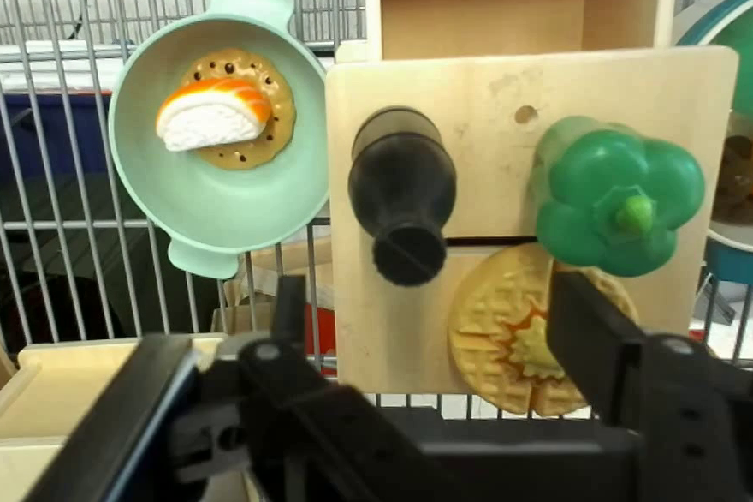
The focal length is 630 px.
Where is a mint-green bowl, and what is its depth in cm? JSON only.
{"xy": [145, 98], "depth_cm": 32.4}
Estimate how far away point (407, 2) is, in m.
0.316
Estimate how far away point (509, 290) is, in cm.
24.1
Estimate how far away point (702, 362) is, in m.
0.118
